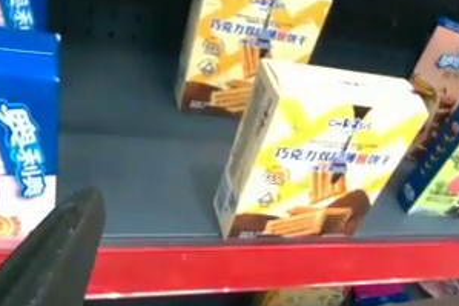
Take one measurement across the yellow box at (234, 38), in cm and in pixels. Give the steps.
Physical span ≈ 12.2 cm
Opposite edges: (186, 29), (311, 54)
Span in the image = √((311 - 186)² + (54 - 29)²) = 127 px
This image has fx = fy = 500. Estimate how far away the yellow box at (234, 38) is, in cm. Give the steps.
Depth = focal length × physical span / span in the image = 500 × 12.2 / 127 = 48.0 cm
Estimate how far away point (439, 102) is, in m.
0.512
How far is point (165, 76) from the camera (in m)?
0.532
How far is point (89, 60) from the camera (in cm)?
51.1
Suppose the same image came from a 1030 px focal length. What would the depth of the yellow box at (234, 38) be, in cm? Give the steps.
Depth = focal length × physical span / span in the image = 1030 × 12.2 / 127 = 98.9 cm
